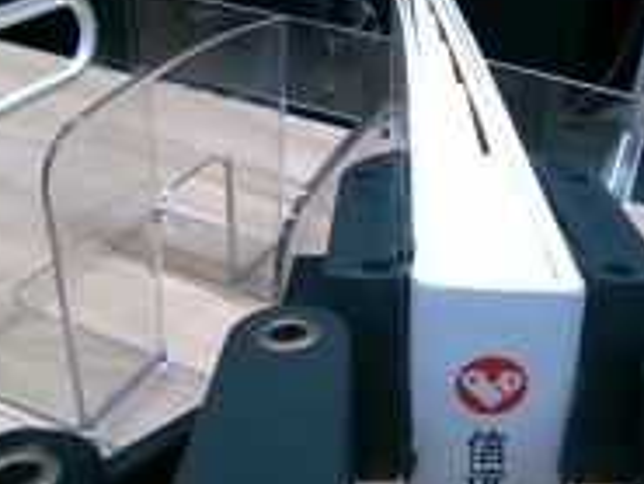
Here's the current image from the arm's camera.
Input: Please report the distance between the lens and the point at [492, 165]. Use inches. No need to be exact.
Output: 4 inches
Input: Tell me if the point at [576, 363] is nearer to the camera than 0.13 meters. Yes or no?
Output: Yes
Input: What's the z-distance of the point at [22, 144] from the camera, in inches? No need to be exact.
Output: 13 inches
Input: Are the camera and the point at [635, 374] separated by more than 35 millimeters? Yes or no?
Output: Yes
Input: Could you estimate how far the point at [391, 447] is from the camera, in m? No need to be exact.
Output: 0.08 meters
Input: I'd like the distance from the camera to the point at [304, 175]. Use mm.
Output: 459 millimeters
